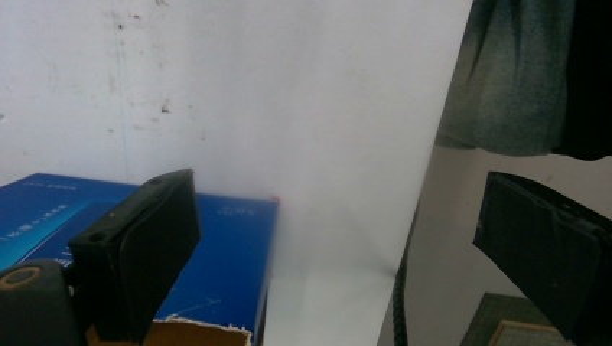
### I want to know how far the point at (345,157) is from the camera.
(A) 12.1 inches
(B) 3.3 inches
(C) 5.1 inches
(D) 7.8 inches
(A)

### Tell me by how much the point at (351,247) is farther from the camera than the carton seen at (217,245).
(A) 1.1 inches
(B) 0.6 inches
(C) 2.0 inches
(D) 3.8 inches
(D)

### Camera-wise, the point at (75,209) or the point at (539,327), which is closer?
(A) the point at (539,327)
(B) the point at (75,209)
(B)

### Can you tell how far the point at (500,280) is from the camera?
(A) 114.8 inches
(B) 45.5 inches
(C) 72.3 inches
(B)

